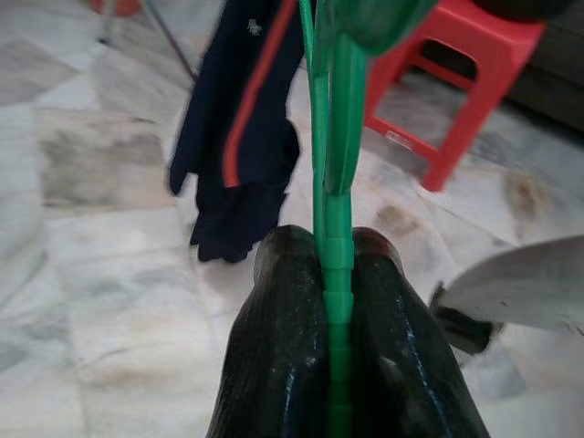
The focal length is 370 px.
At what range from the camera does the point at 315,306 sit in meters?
0.064

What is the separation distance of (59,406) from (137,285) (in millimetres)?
266

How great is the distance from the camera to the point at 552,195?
109.0 centimetres

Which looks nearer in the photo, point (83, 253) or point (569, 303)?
point (569, 303)

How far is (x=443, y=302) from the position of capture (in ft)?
1.625

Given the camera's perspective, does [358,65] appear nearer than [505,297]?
Yes

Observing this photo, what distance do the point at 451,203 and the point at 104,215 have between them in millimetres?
916

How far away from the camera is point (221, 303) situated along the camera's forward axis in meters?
0.836

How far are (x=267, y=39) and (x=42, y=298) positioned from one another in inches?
30.68

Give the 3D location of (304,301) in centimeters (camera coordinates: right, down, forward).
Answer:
(0.1, 1.5, 6.4)

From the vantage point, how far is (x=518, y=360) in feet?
2.805

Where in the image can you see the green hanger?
(334, 209)

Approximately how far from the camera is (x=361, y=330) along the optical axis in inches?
2.42

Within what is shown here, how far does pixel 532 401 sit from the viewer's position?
2.699ft

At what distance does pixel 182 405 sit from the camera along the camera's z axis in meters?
0.738

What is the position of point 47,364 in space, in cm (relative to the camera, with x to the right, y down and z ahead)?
(-50.7, 29.8, 74.3)

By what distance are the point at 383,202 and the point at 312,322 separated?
3.224 feet

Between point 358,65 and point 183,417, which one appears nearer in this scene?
point 358,65
